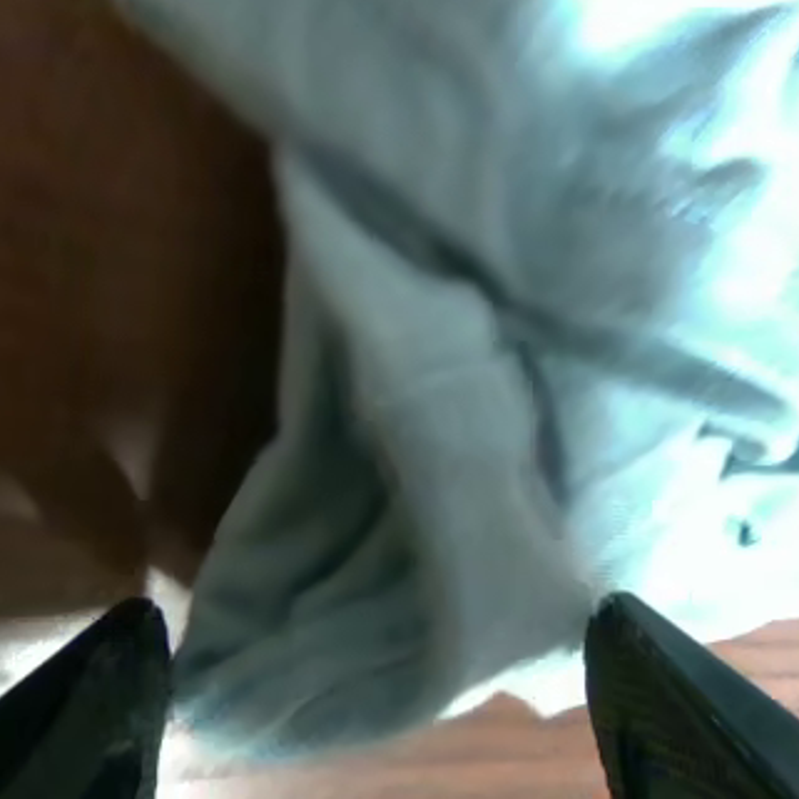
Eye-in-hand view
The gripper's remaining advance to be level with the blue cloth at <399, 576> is 10 mm.
